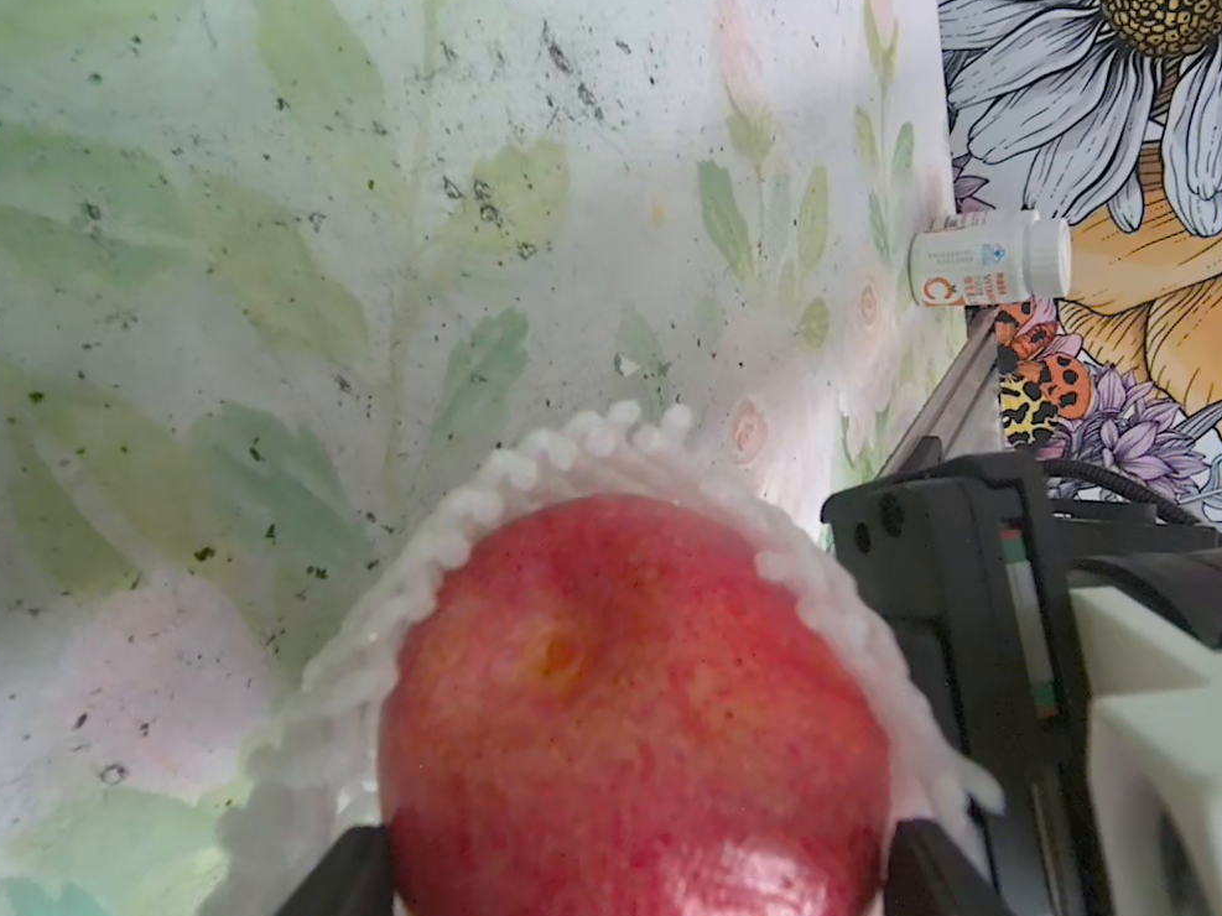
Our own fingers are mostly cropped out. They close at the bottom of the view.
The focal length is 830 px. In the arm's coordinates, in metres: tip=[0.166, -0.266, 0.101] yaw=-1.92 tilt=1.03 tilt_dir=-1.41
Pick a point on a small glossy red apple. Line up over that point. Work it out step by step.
Small glossy red apple: pixel (635, 780)
Spot straight below the gripper: (653, 876)
Error right in the picture ≈ -0.011 m
Error up in the picture ≈ 0.016 m
Picture right, in the arm's axes = (cos(yaw), sin(yaw)) = (cos(-1.92), sin(-1.92)) = (-0.342, -0.940)
Picture up, in the arm's axes = (-sin(yaw), cos(yaw)) = (0.940, -0.342)
Move = error right · picture right + error up · picture up = -0.011 · (-0.342, -0.940) + 0.016 · (0.940, -0.342) = (0.019, 0.005) m
Target = tip + move = (0.166, -0.266) + (0.019, 0.005) = (0.185, -0.261) m
Distance to move = √(0.019² + 0.005²) = 0.01965 m
Lined up already (within 0.02 m)? 0.01965 < 0.02, so yes
